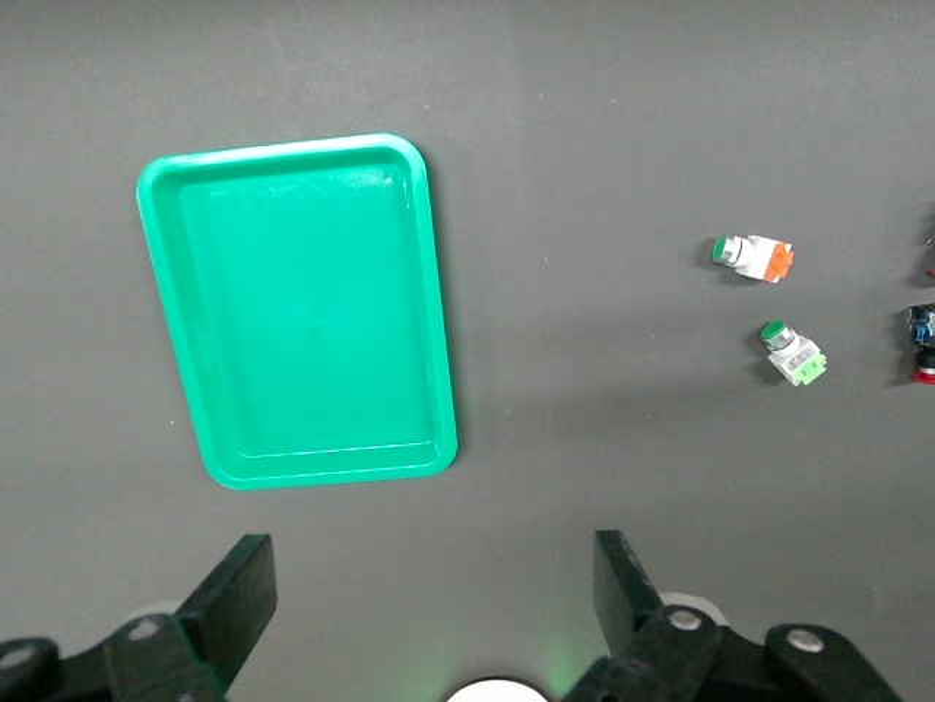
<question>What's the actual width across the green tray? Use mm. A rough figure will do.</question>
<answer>262 mm</answer>
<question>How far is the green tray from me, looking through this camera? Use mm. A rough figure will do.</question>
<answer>545 mm</answer>
